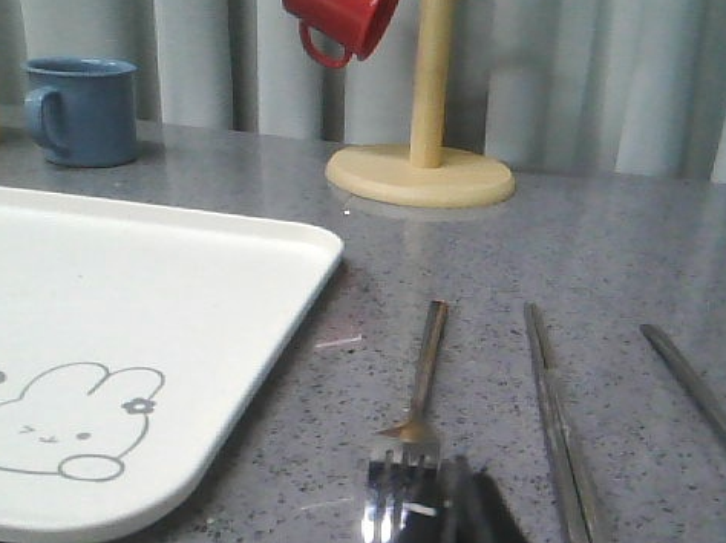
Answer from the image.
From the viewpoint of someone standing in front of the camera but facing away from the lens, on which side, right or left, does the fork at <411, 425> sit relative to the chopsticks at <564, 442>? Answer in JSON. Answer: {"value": "left"}
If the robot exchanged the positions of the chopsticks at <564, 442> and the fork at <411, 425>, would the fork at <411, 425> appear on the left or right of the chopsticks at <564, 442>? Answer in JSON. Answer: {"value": "right"}
